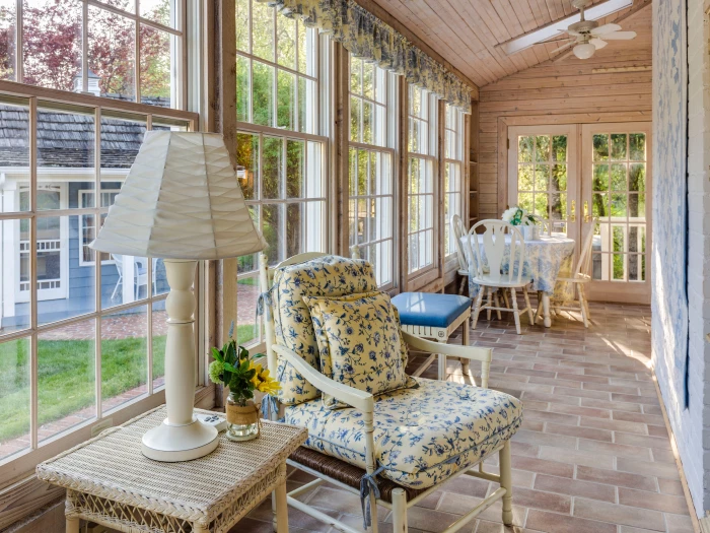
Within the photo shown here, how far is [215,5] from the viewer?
8.36ft

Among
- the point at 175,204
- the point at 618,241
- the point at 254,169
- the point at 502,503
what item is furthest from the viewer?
the point at 618,241

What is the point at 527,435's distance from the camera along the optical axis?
130 inches

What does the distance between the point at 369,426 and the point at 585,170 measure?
6341 mm

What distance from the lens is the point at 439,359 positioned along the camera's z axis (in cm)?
319

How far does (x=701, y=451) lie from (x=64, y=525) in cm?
212

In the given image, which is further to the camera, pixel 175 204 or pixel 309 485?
pixel 309 485

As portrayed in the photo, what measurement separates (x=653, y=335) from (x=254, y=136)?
10.6 ft

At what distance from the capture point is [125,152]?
2.21 m

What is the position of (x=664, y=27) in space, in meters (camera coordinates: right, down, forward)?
(1.66, -1.28, 3.39)

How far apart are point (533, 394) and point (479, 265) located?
213 centimetres

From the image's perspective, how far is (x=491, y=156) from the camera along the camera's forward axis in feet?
25.9

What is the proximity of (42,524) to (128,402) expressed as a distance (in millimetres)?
512

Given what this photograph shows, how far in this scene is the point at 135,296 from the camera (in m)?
2.28

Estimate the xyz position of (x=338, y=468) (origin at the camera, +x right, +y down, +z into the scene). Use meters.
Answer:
(-0.06, 0.68, 2.14)

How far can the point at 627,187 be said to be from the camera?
733cm

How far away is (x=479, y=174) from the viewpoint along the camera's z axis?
7969mm

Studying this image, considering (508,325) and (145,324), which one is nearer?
(145,324)

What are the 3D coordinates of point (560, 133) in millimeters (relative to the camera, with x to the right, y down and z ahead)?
(2452, -1586, 7562)

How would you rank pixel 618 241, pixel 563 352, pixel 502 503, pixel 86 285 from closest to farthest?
pixel 86 285
pixel 502 503
pixel 563 352
pixel 618 241

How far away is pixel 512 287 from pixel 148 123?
13.7 feet

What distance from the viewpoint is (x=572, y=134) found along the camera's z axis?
7.50m

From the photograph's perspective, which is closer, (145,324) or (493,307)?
(145,324)
